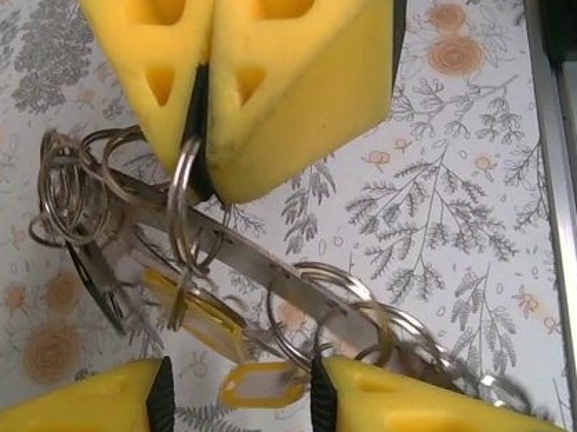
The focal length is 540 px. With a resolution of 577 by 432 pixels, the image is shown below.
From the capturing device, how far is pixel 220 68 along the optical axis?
0.076m

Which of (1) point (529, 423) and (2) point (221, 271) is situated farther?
(2) point (221, 271)

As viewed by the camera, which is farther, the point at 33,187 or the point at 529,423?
the point at 33,187

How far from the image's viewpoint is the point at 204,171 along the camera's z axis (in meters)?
0.080

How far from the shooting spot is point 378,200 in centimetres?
36.9

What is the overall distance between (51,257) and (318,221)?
19.5 cm

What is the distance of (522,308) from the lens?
32.8 centimetres

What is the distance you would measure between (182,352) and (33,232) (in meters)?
0.153

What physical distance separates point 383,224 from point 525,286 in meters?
0.090

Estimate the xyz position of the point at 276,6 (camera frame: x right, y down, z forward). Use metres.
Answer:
(-0.002, -0.034, 0.084)

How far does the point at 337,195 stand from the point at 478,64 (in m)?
0.150

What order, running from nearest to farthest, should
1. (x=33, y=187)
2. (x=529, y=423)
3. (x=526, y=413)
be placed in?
(x=529, y=423), (x=526, y=413), (x=33, y=187)

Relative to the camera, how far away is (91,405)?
0.238 feet

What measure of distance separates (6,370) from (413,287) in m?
0.270

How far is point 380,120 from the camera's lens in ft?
0.330

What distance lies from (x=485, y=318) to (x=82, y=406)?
0.294 m

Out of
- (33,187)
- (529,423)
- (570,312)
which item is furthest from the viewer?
(33,187)

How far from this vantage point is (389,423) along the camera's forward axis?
0.237 ft

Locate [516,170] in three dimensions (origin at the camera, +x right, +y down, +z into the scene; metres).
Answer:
(0.149, -0.030, 0.367)

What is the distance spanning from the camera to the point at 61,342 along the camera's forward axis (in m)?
0.350

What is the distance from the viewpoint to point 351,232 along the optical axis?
36.1 centimetres

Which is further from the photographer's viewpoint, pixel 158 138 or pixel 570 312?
pixel 570 312

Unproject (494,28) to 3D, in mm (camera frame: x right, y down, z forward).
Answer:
(158, -145, 422)
